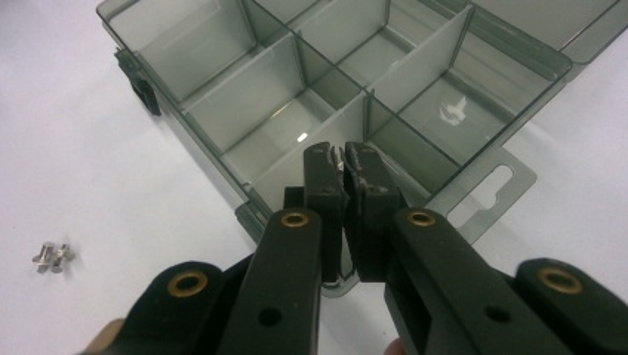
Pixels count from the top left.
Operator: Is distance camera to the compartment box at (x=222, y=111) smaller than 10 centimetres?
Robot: No
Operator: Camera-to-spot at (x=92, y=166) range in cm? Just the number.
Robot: 18.8
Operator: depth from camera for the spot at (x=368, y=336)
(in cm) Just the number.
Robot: 13.4
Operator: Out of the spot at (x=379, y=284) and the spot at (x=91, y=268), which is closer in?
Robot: spot at (x=379, y=284)
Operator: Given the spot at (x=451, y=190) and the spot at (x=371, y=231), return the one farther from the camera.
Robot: spot at (x=451, y=190)
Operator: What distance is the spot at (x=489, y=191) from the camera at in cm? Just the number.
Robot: 15.0
